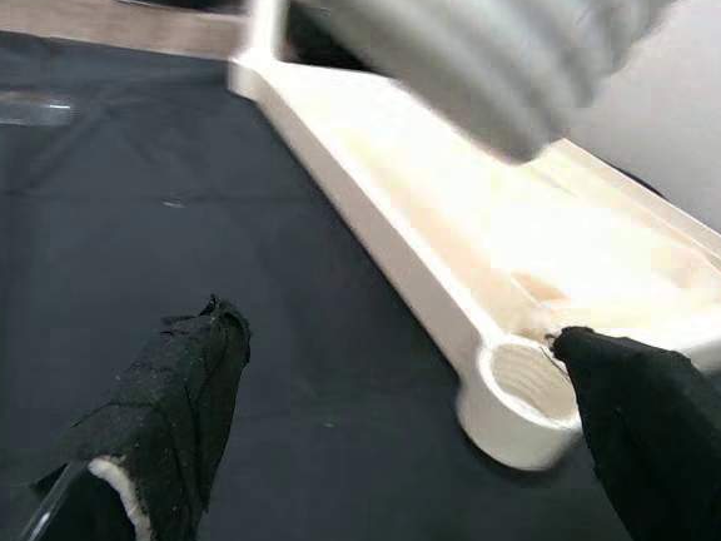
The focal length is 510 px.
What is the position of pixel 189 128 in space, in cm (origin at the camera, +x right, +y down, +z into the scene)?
(-15.8, -13.1, 46.9)

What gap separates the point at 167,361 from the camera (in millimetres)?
74

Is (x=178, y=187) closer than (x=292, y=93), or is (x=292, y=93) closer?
(x=178, y=187)

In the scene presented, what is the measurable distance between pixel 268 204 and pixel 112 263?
0.127 metres

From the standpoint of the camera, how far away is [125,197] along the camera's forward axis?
1.156ft

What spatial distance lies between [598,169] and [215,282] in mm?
482

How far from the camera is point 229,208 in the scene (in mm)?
371

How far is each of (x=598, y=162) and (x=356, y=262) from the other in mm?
388

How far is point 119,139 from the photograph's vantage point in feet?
1.373

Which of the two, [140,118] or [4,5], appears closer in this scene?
[140,118]

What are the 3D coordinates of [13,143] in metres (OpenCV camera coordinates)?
(-0.255, -0.094, 0.375)

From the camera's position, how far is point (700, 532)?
0.063m

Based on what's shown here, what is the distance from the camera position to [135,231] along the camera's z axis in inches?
12.73

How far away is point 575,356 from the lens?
9.7cm

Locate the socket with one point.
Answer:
[522, 400]

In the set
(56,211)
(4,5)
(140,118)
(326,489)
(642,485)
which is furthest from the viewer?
(4,5)

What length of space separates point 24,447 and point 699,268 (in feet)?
1.684

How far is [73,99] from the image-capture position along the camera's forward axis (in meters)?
0.461
